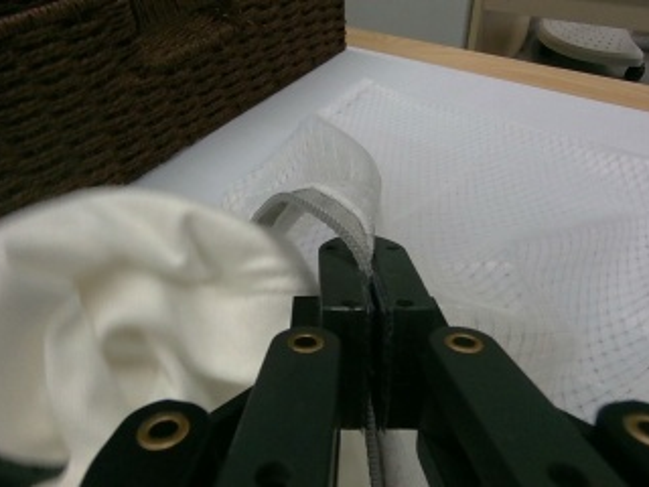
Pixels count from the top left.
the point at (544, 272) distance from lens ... 0.231 m
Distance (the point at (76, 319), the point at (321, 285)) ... 0.119 m
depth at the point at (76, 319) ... 0.161 m
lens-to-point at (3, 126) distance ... 0.239 m
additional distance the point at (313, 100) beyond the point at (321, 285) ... 0.298 m
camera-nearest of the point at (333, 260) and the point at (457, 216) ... the point at (333, 260)
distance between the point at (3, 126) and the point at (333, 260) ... 0.238 m
